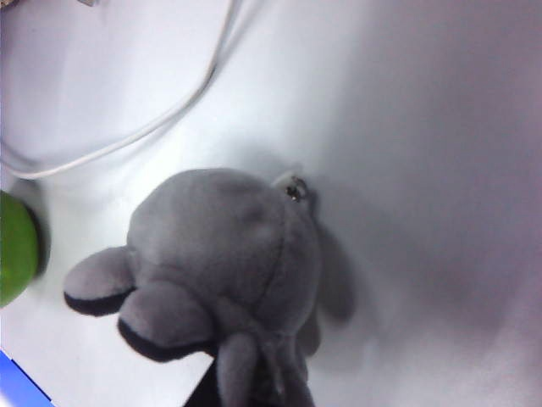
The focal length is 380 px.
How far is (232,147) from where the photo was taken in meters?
0.155

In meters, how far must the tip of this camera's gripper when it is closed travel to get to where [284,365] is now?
0.011

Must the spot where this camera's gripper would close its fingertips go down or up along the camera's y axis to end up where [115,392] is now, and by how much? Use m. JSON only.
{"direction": "down", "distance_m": 0.066}

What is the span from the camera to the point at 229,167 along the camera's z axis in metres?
0.157

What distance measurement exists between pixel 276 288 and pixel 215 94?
0.291 ft

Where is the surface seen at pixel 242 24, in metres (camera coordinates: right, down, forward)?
(-0.013, -0.067, 0.146)

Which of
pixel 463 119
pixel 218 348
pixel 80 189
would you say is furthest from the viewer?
pixel 80 189

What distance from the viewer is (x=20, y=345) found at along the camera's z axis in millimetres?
257

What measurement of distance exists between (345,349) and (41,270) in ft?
0.631

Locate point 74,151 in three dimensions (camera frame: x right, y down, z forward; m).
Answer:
(-0.108, -0.027, 0.207)

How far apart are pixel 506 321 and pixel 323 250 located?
0.059m

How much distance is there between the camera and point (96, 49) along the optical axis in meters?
0.189

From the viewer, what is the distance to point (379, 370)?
13.4 cm

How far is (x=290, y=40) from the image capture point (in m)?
0.136

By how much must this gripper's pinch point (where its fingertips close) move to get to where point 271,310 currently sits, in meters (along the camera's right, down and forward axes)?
(0.008, -0.009, 0.005)

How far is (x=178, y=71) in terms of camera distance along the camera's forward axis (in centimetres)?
16.5

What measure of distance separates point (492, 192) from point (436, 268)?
0.091 feet

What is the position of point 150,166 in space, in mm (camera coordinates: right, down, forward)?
(-58, -17, 179)

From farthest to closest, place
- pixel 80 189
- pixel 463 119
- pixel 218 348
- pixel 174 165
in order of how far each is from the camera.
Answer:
1. pixel 80 189
2. pixel 174 165
3. pixel 463 119
4. pixel 218 348

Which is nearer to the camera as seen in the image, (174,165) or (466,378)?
(466,378)

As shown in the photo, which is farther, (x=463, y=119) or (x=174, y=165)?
(x=174, y=165)

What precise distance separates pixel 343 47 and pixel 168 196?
7.4cm

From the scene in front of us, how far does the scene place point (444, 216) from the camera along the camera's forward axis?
0.386 feet

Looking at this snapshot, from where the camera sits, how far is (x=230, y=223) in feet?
0.345

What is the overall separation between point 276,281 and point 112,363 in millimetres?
154

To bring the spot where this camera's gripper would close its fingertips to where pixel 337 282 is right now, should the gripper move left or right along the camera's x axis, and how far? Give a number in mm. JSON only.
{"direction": "right", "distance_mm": 31}
